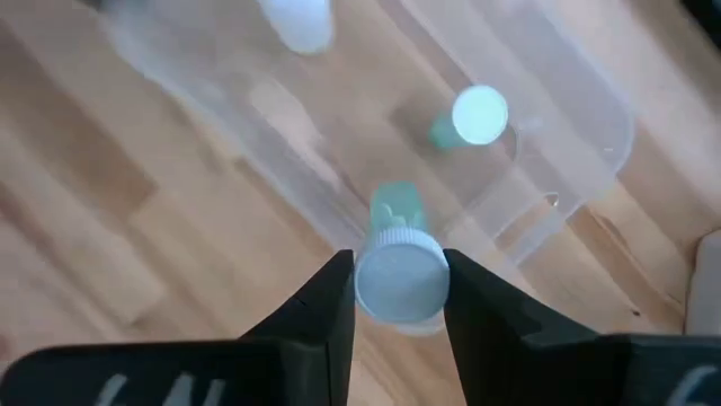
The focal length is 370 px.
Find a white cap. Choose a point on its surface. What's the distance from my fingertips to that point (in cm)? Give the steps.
Where the fingertips would meet: at (404, 264), depth ≈ 10.9 cm
White cap: at (401, 265), depth ≈ 9.0 cm
Ahead = object depth − fingertip depth = 9.0 − 10.9 = -1.9 cm
Right of the fingertips ≈ -0.2 cm
Down from the fingertips ≈ -0.3 cm
Straight-line distance = √(ahead² + right² + down²) = √((-1.9)² + (-0.2)² + (-0.3)²) = 1.9 cm
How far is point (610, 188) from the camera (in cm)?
23.9
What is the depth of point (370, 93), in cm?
23.4
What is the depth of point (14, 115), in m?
0.231
